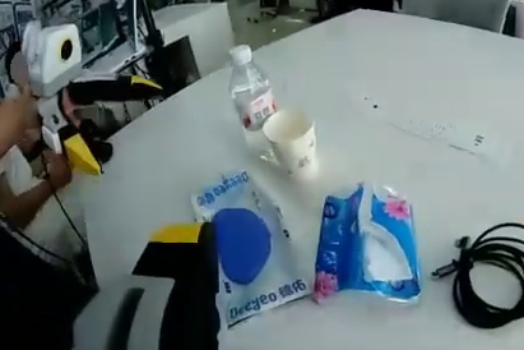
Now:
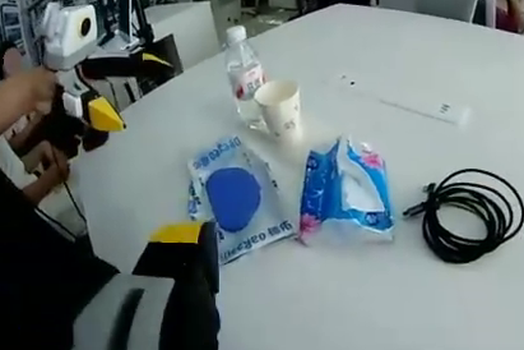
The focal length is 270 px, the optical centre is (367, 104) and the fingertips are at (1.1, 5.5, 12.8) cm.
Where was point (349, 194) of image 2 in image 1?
[373, 261]
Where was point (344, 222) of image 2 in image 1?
[365, 293]
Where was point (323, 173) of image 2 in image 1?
[341, 223]
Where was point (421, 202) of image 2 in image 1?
[453, 260]
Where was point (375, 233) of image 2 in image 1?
[400, 302]
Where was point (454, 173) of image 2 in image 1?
[492, 227]
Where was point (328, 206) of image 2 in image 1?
[347, 270]
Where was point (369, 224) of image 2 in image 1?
[393, 291]
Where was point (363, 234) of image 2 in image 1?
[386, 302]
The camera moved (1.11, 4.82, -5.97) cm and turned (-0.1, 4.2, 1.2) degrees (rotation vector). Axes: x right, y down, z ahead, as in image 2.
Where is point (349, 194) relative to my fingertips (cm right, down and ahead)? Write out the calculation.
Same point in image 1: (373, 261)
Lens distortion: too large to triangulate
Estimated depth ~ 27.9 cm
Right of the camera ~ -1.9 cm
Down from the camera ~ 9.7 cm
From the fingertips = (right, down, depth) - fingertips = (-1.9, 9.7, 27.9) - (1.1, 5.5, 12.8) = (-3.0, 4.2, 15.1) cm
Between the fingers? no
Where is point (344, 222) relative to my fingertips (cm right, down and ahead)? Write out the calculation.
Same point in image 1: (365, 293)
Lens distortion: too large to triangulate
Estimated depth ~ 26.1 cm
Right of the camera ~ -2.4 cm
Down from the camera ~ 12.3 cm
From the fingertips = (right, down, depth) - fingertips = (-2.4, 12.3, 26.1) - (1.1, 5.5, 12.8) = (-3.5, 6.8, 13.3) cm
Between the fingers? no
